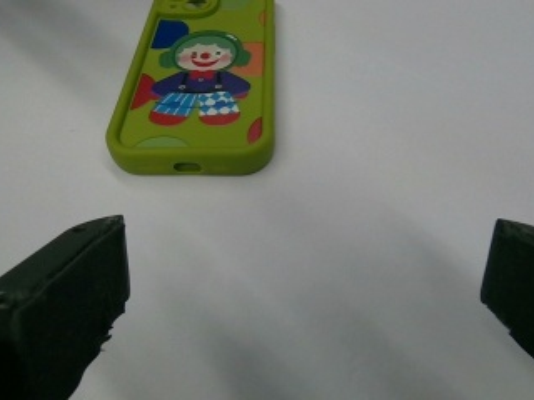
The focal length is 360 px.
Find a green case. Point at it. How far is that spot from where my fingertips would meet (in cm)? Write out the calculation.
Where the fingertips would meet: pixel (297, 221), depth ~ 11.2 cm
Green case: pixel (191, 125), depth ~ 16.6 cm
Ahead = object depth - fingertip depth = 16.6 - 11.2 = 5.4 cm
Right of the fingertips ~ -4.4 cm
Down from the fingertips ~ -4.0 cm
Straight-line distance = sqrt(ahead**2 + right**2 + down**2) = sqrt(5.4**2 + (-4.4)**2 + (-4.0)**2) = 8.0 cm
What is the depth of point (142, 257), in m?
0.142
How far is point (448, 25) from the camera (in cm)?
22.5
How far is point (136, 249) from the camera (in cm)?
14.4
